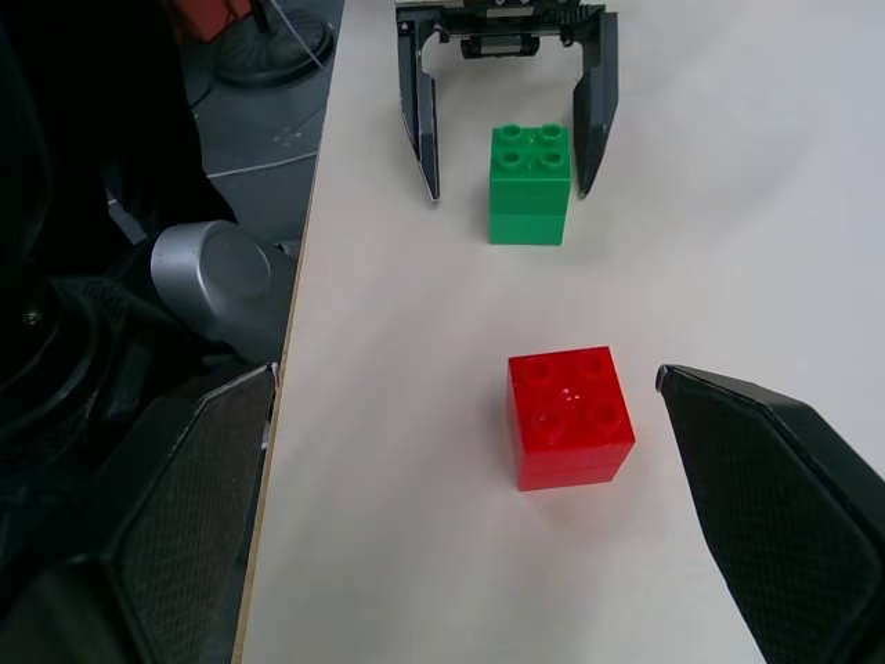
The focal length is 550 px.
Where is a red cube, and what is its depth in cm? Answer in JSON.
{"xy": [569, 415], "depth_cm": 14.7}
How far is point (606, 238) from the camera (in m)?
0.232
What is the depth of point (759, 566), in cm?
7.1
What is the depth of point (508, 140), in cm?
20.3
